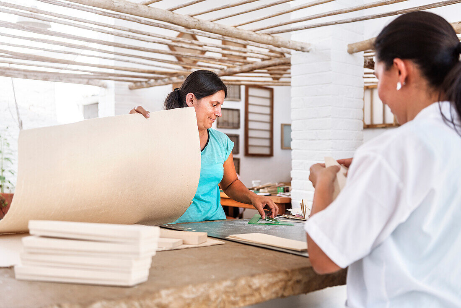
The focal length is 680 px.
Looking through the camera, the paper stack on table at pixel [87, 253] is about 1.77 m away.
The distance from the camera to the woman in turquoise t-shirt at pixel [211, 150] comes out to 2.92 m.
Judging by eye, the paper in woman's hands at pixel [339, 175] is 1.93 m from the camera.
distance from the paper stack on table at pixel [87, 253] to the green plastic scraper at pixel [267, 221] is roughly 1.02 m
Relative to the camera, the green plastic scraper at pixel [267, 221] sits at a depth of 2.65 m.
